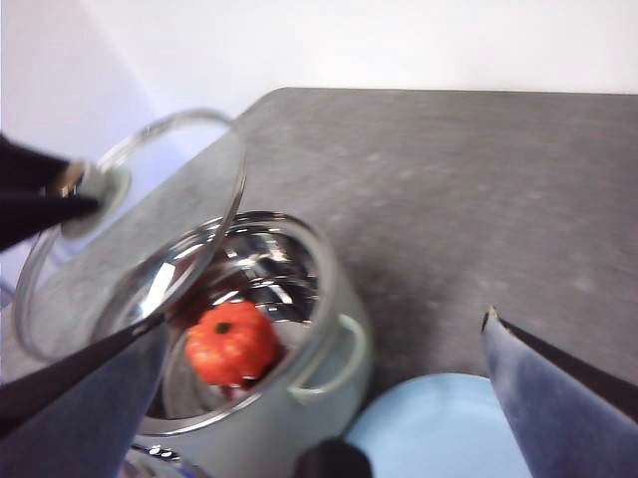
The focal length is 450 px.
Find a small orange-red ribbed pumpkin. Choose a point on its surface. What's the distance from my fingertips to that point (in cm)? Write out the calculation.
Where the fingertips would meet: at (326, 324), depth ~ 13.4 cm
Small orange-red ribbed pumpkin: at (231, 342), depth ~ 39.6 cm
Ahead = object depth - fingertip depth = 39.6 - 13.4 = 26.2 cm
Right of the fingertips ~ -8.4 cm
Down from the fingertips ~ 6.6 cm
Straight-line distance = sqrt(ahead**2 + right**2 + down**2) = sqrt(26.2**2 + (-8.4)**2 + 6.6**2) = 28.3 cm
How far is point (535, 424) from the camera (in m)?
0.10
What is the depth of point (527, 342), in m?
0.11
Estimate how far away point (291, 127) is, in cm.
89.3
